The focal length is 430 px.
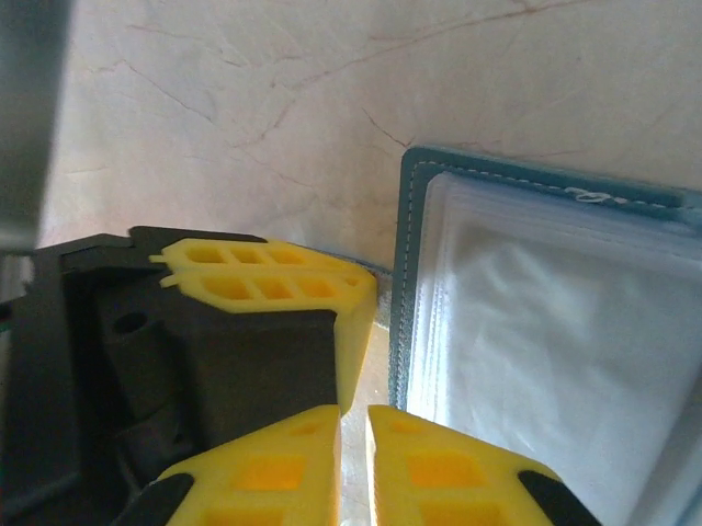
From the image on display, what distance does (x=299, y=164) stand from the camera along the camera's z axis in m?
0.14

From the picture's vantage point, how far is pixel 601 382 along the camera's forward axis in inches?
3.62

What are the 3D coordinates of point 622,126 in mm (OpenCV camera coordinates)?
(52, -26, 80)

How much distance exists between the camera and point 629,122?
79 millimetres

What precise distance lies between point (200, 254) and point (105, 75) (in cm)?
13.5

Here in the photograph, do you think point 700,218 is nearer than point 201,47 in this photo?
Yes

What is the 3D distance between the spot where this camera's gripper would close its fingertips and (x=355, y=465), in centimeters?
11.8

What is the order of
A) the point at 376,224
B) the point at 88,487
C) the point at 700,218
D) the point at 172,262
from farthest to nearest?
the point at 376,224, the point at 172,262, the point at 700,218, the point at 88,487

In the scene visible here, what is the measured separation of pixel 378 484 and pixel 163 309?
0.05 m

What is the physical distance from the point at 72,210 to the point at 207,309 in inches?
10.80

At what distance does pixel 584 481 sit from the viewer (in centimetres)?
10.5

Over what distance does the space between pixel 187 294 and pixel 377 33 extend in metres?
0.08

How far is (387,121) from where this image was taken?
11.1cm

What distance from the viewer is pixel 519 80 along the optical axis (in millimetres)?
88

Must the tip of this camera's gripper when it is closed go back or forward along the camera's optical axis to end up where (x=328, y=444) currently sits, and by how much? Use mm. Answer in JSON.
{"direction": "back", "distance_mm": 21}

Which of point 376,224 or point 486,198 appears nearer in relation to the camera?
point 486,198

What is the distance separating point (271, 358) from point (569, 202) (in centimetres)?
6.9

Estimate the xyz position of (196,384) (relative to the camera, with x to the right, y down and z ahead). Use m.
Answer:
(-0.029, 0.024, 0.085)

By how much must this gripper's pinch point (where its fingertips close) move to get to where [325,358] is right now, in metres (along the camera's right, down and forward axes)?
(-0.006, -0.013, 0.009)

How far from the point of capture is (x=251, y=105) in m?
0.14

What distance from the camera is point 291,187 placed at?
0.15 metres

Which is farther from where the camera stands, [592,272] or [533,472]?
[592,272]

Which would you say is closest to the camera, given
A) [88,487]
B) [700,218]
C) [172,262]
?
[88,487]

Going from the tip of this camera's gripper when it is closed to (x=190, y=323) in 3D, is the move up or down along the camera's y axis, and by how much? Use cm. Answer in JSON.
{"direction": "up", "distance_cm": 2.3}

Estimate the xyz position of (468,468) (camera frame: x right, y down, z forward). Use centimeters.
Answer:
(1.9, 3.2, 6.8)

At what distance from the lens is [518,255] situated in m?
0.09

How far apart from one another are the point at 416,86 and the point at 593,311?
0.210 feet
